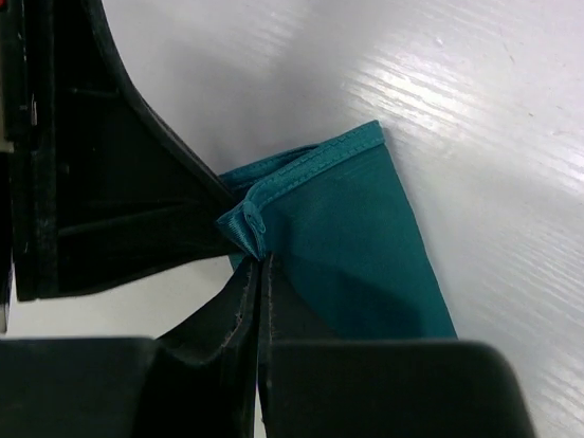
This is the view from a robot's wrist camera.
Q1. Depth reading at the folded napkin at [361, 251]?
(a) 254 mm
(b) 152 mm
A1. b

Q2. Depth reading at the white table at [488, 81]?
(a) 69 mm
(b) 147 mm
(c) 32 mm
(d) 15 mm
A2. b

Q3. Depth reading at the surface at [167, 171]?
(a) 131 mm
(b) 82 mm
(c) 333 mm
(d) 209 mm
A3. a

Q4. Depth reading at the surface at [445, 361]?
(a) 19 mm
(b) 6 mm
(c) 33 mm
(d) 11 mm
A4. c

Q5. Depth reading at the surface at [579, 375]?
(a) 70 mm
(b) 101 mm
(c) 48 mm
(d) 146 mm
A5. d

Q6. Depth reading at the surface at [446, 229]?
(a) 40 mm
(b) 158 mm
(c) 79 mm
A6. b

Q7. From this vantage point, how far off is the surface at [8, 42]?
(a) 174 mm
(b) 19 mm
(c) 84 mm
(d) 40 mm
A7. c

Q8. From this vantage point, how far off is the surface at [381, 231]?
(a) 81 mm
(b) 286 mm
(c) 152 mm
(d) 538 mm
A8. c

